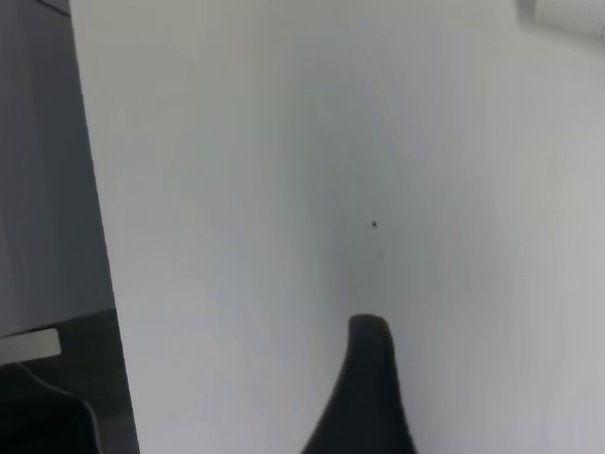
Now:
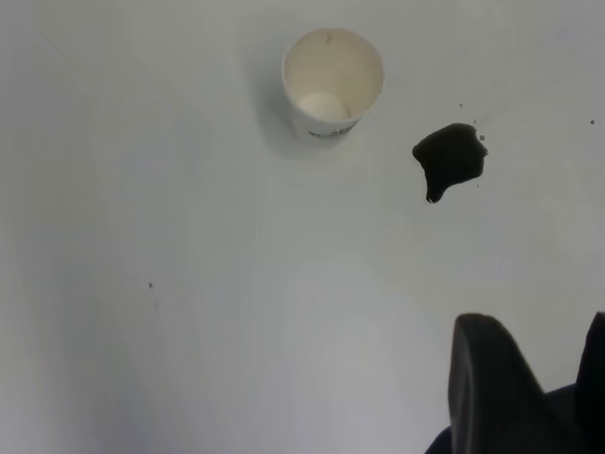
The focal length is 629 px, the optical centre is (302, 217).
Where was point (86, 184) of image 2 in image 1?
[304, 66]
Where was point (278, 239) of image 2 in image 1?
[565, 160]
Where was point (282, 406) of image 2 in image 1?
[544, 394]
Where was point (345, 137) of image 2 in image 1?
out of view
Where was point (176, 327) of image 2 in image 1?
[405, 266]
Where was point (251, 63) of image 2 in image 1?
out of view
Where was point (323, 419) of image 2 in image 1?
[603, 423]
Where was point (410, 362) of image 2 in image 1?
out of view
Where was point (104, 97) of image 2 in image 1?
out of view
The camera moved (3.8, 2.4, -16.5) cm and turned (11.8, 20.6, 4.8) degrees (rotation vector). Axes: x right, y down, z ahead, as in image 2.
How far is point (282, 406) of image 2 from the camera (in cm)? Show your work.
In image 1: (544, 394)
Lens distortion: small
With the camera's turn undone = (544, 394) rotated by (-11.8, -20.6, -4.8) degrees = (334, 514)
Disparity in y = 514 - 406 = 108 px
Pixels from centre = 514 - 217 = 297 px
Depth = (focal length × move down - pixels from centre × move ahead) / disparity = (629 × 2.4 - 297 × (-16.5)) / 108 = (1509.6 - (-4900.5)) / 108 = 6410.1 / 108 = 59.4 cm
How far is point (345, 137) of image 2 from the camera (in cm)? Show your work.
In image 1: out of view, so can't triangulate
Depth by eye ≈ 64.6 cm
